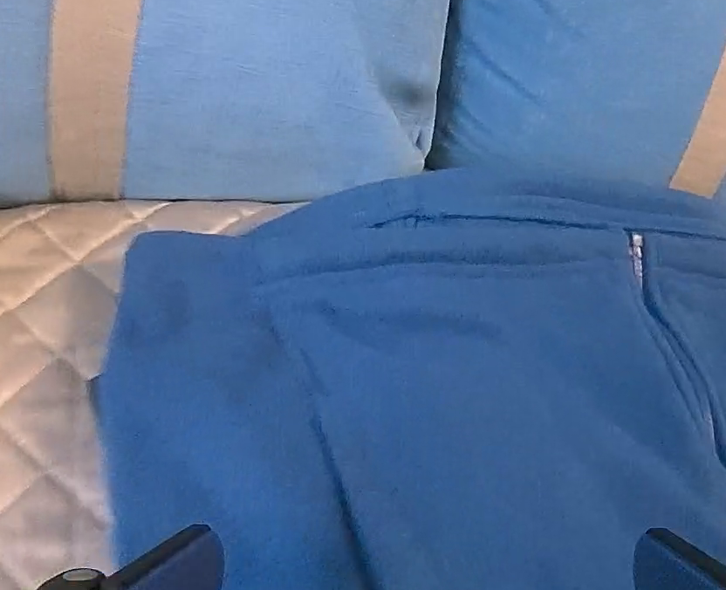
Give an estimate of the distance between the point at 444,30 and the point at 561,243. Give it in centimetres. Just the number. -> 13.5
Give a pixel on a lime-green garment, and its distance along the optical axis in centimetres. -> no lime-green garment in this image
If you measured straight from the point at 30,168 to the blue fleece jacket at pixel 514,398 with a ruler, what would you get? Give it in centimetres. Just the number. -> 26.3
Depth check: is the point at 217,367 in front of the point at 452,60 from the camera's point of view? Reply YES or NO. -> YES
